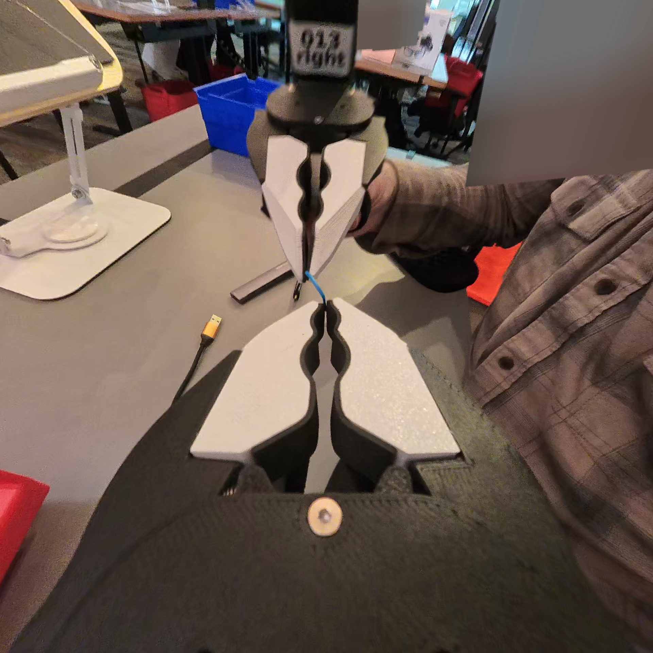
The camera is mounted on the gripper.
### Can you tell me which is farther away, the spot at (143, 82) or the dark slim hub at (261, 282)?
The spot at (143, 82), it's more distant.

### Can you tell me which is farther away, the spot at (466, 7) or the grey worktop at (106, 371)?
The spot at (466, 7), it's more distant.

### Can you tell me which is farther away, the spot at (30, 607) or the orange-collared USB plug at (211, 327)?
The orange-collared USB plug at (211, 327), it's more distant.

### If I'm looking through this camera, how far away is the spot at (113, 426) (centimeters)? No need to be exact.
Approximately 25 cm.

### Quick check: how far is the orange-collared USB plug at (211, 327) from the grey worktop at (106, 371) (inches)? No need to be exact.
I get 4 in.

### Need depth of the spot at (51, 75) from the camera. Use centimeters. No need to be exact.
Somewhere near 27 cm.

